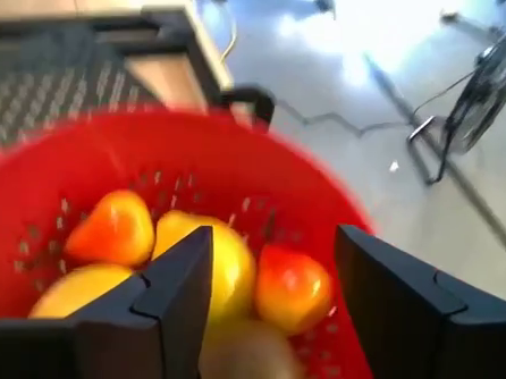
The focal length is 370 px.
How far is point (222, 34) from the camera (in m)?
1.940
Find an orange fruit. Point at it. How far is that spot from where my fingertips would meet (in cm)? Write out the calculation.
Where the fingertips would meet: at (281, 237), depth: about 10.9 cm
Orange fruit: at (114, 236), depth: about 14.3 cm
Forward = object depth - fingertip depth = 14.3 - 10.9 = 3.4 cm
Right of the fingertips: about -6.2 cm
Down from the fingertips: about 0.6 cm
Total distance = sqrt(forward^2 + right^2 + down^2) = sqrt(3.4^2 + (-6.2)^2 + 0.6^2) = 7.1 cm
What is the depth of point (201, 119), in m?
0.154
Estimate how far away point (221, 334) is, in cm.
12.3
